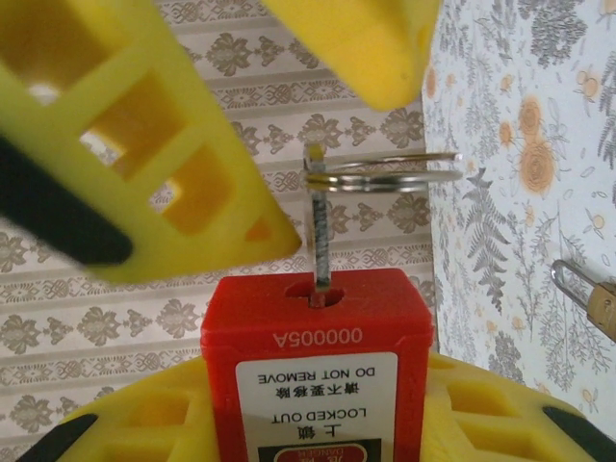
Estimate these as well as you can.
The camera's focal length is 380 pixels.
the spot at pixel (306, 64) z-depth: 61 cm
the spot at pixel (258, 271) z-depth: 63 cm
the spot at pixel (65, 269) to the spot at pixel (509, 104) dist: 69 cm
